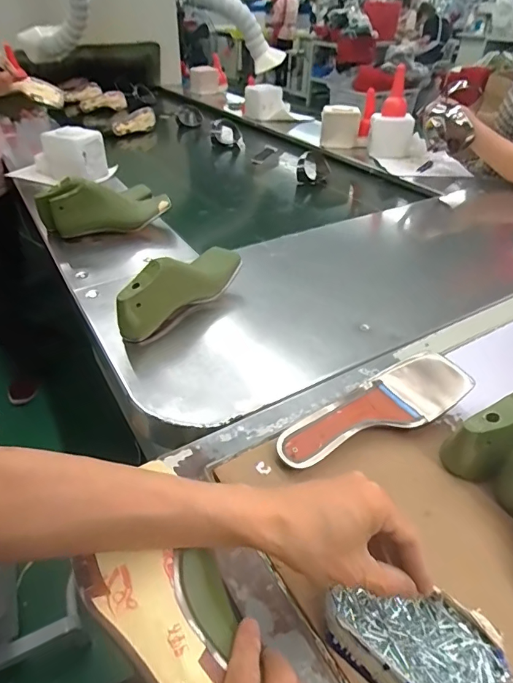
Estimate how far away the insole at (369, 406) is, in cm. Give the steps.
Edges: (280, 459), (461, 369)
Actual size ~ 22.9 cm
Size in the image = sqrt((461 - 280)**2 + (459 - 369)**2) = 202 px
Focal length ~ 440 px
Distance = focal length * actual size / size in the image = 440 * 22.9 / 202 = 49.9 cm
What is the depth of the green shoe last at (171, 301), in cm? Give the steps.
Edges: (119, 332), (236, 252)
Actual size ~ 21.6 cm
Size in the image = sqrt((236 - 119)**2 + (332 - 252)**2) = 142 px
Distance = focal length * actual size / size in the image = 440 * 21.6 / 142 = 66.9 cm
